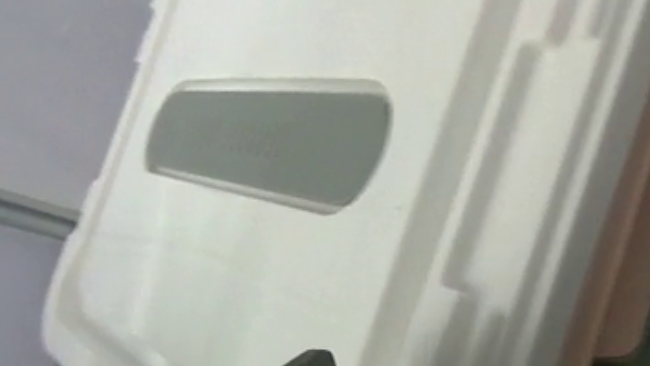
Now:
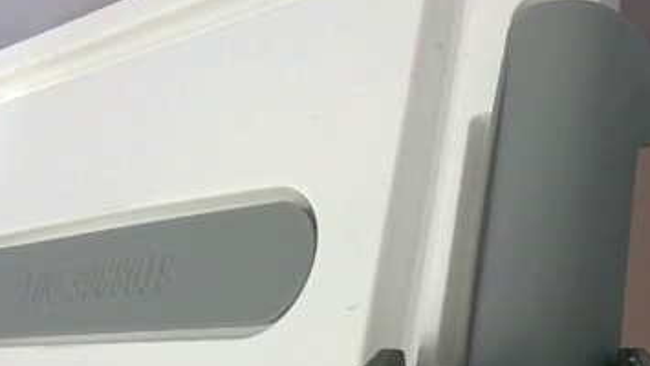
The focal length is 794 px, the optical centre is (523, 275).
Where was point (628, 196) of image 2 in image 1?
moved
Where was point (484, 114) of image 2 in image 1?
moved
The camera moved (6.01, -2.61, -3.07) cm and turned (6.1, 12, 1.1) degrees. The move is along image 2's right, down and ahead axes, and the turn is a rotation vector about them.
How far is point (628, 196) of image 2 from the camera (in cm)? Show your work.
Same point in image 1: it moved, so can't triangulate
Estimated depth ≈ 15.2 cm
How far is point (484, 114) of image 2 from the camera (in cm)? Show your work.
Same point in image 1: it moved, so can't triangulate
Estimated depth ≈ 16.3 cm
